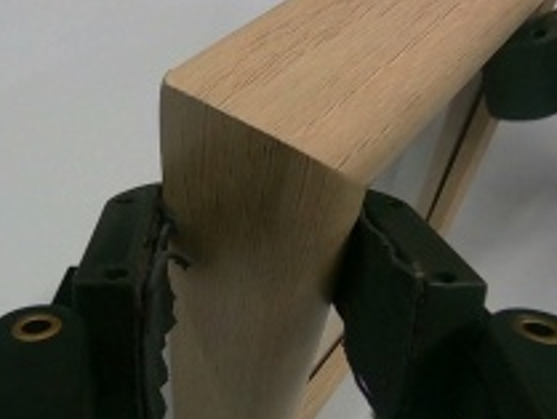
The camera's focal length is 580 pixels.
Next: the point at x=555, y=297 or the point at x=326, y=9, which is closer to the camera?
The point at x=326, y=9, I think.
Which of these is closer to the viewer: the point at x=433, y=345 or the point at x=41, y=190?
The point at x=433, y=345 is closer to the camera.
What's the depth to the point at x=145, y=121? Give it in centimeters.
I'd say 25.3 cm.
Camera distance of the point at x=473, y=254? Give it in centimeters.
Estimated at 23.6 cm.
